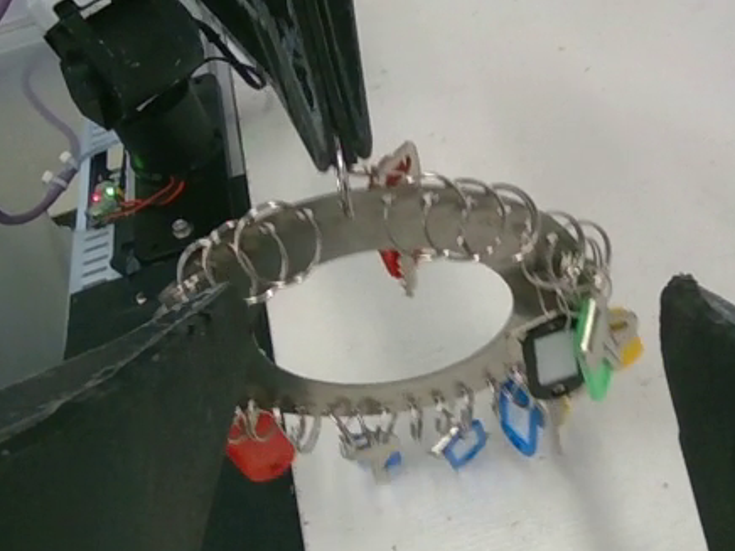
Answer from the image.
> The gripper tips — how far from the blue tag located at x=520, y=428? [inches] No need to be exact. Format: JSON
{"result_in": 9}
